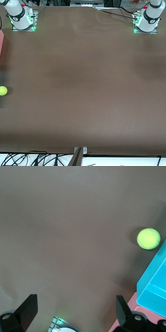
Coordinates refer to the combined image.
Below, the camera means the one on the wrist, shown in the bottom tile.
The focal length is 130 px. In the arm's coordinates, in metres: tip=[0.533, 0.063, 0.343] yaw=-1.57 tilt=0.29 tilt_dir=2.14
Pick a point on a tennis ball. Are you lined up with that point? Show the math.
Tennis ball: pixel (148, 238)
Where the gripper would land: (105, 240)
Offset right in the picture ≈ 0.135 m
Offset up in the picture ≈ 0.022 m
Picture right, in the arm's axes = (cos(yaw), sin(yaw)) = (cos(-1.57), sin(-1.57)) = (0.001, -1.000)
Picture up, in the arm's axes = (-sin(yaw), cos(yaw)) = (1.000, 0.001)
Move = offset right · picture right + offset up · picture up = 0.135 · (0.001, -1.000) + 0.022 · (1.000, 0.001) = (0.022, -0.135) m
New position = tip + move = (0.533, 0.063) + (0.022, -0.135) = (0.555, -0.072) m
Length of the move = √(0.022² + (-0.135)²) = 0.137 m
Lined up (within 0.02 m)? 0.137 ≥ 0.02, so no
